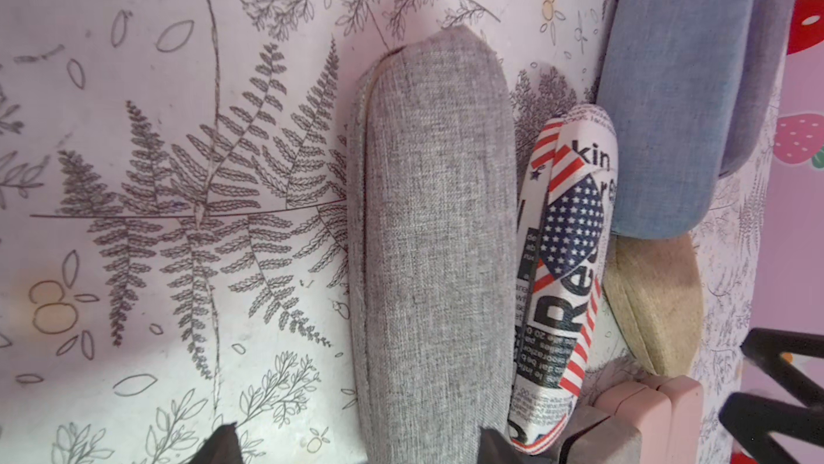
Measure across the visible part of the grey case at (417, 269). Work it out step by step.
Actual size ≈ 6.1 cm
Edge pixels: (347, 269), (516, 269)
Size in pixels = 516 - 347 = 169 px
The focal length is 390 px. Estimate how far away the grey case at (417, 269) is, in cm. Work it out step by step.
Distance from the camera = focal length · actual size / size in pixels = 390 · 6.1 / 169 = 14.1 cm
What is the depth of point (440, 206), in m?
0.127
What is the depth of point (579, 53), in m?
0.224
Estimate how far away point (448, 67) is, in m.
0.125
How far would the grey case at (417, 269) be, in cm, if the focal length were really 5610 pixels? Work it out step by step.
Distance from the camera = focal length · actual size / size in pixels = 5610 · 6.1 / 169 = 202.5 cm
